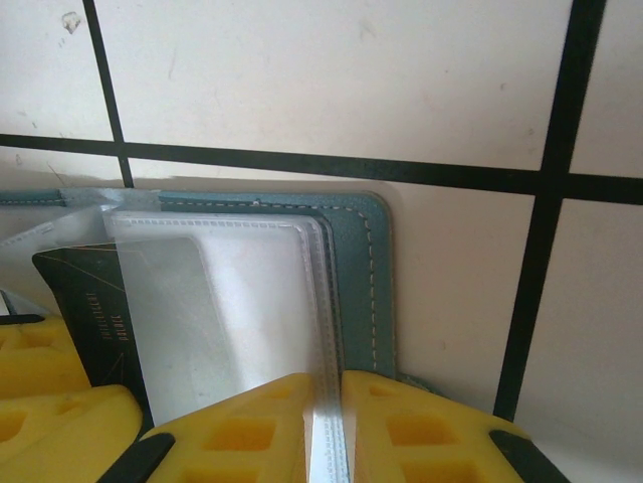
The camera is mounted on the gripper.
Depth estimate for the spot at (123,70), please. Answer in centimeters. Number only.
9.4

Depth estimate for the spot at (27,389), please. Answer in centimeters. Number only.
11.6

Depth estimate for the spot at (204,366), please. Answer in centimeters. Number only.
10.4

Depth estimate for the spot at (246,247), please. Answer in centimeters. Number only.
8.6

